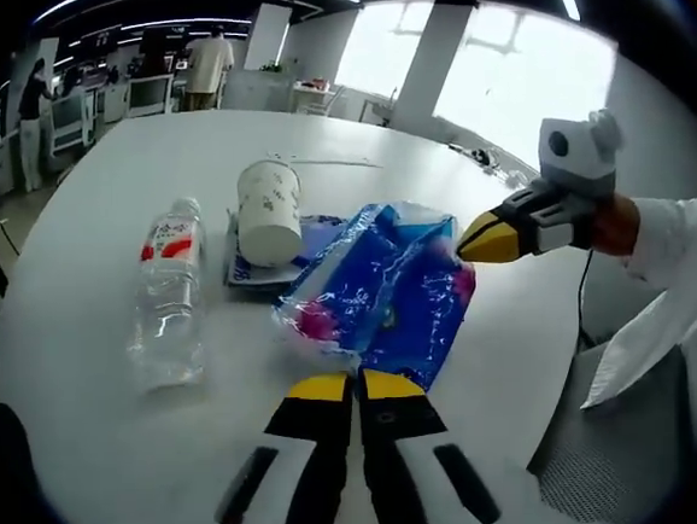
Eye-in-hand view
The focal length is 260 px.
Q1. Find how much deeper the tipped paper cup at [268, 210] is than the crinkly blue plastic bag at [379, 292] in this image. Reply in plain English.
A1. Something like 4.4 centimeters.

Q2. Depth-wise, the point at [476, 114] or the point at [180, 205]: which comes first? Reply in plain English.
A2. That would be the point at [180, 205].

Q3. Check: the point at [206, 384] nearer than 9 centimeters to camera?
A3. No.

